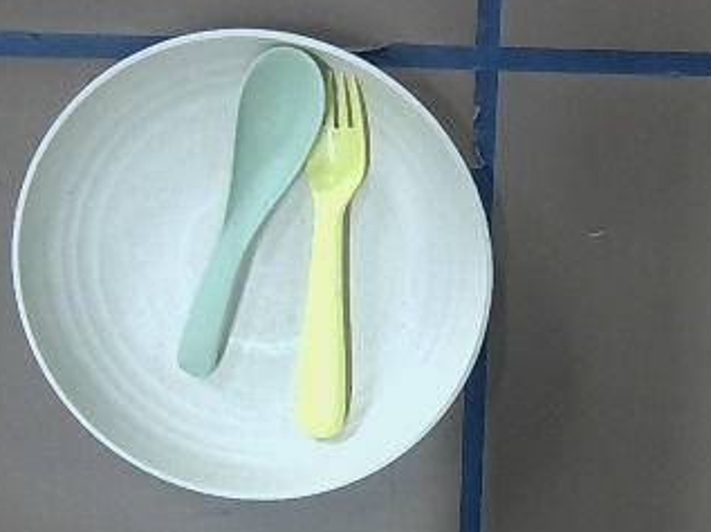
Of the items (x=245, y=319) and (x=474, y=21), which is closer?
(x=474, y=21)

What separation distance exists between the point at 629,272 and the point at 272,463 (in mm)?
181

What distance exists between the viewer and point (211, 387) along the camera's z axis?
0.483m

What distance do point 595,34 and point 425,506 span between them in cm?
22.6

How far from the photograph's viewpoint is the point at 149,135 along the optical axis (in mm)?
462

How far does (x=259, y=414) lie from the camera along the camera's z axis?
48.0 centimetres

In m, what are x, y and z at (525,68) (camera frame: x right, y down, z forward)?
(0.073, -0.084, 0.448)

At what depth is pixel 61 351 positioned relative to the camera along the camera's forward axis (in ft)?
1.533

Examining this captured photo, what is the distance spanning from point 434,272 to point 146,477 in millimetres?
166

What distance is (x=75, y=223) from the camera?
0.464 m

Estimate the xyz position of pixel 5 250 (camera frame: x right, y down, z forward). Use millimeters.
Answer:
(-153, -6, 483)

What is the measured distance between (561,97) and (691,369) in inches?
5.35

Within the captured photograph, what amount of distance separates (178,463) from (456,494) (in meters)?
0.127

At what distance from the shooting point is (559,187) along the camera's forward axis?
17.93 inches

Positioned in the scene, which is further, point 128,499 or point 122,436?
point 128,499

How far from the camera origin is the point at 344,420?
47.0 cm

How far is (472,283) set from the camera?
0.446 meters

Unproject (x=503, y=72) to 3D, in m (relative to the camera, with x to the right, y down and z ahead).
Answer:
(0.063, -0.082, 0.449)

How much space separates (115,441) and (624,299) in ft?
0.762

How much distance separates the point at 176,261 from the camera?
1.563ft
